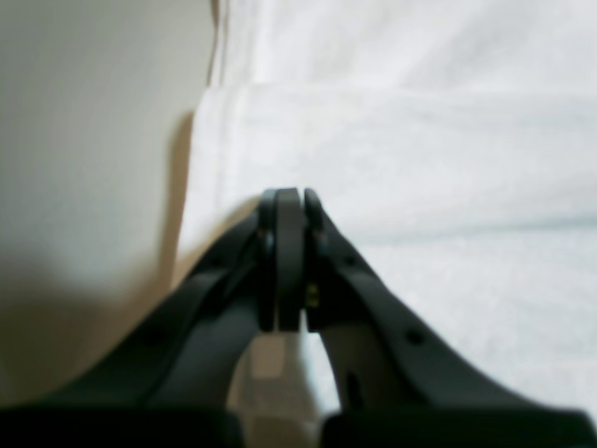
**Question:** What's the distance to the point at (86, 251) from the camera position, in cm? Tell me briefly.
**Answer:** Roughly 14.6 cm.

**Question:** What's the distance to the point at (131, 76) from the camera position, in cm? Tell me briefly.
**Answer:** Roughly 14.4 cm.

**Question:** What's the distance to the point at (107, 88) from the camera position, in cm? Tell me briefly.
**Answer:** Roughly 14.3 cm.

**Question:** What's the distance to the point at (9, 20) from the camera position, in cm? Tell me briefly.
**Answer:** Roughly 14.5 cm.

